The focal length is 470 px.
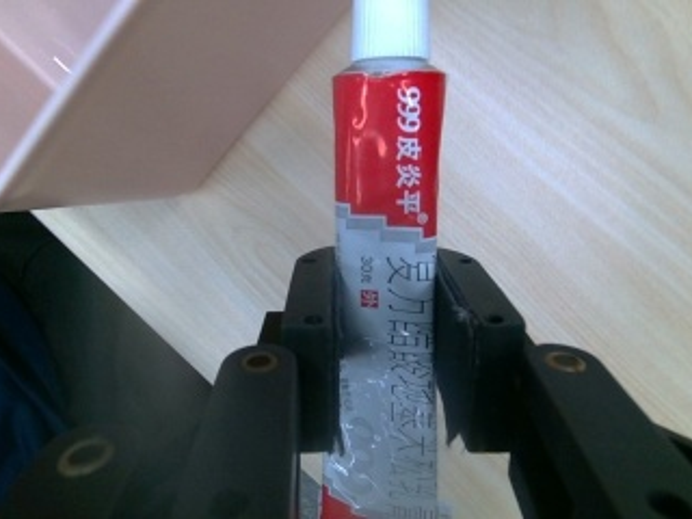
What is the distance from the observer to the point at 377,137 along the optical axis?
8.6 cm

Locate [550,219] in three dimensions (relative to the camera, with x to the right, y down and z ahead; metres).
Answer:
(0.095, -0.019, 0.219)

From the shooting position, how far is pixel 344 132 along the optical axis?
0.088 meters

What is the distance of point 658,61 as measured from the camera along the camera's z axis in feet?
0.670

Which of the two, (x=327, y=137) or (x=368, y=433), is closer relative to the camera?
(x=368, y=433)

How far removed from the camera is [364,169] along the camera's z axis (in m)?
0.088

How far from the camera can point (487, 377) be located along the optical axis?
0.248 feet

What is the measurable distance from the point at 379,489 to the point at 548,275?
16.1 centimetres

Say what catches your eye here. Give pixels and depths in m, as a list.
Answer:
- ointment tube (381, 217): 0.089 m

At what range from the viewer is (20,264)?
32.4cm

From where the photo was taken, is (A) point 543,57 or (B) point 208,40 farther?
(A) point 543,57

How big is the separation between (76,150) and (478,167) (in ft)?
0.542

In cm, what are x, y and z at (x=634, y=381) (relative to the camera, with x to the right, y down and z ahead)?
(13.9, 5.9, 22.6)

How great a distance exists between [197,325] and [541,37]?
0.216 meters

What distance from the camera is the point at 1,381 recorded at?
0.301 meters

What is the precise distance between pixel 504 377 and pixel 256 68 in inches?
6.10

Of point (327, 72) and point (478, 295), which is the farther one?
point (327, 72)

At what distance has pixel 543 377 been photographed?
0.067 m
